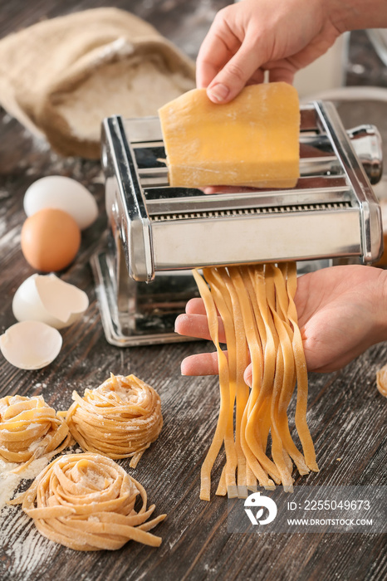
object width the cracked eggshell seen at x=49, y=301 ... 3.6 cm.
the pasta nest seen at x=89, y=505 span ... 8.1 cm.
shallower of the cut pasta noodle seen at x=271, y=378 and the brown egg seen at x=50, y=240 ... The cut pasta noodle.
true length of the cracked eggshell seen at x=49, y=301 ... 5.5 cm.
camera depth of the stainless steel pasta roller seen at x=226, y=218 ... 62.6 cm.
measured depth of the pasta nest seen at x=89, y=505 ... 56.2 cm.
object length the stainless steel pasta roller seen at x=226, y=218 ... 20.1 cm.
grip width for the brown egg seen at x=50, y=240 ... 4.5 cm.
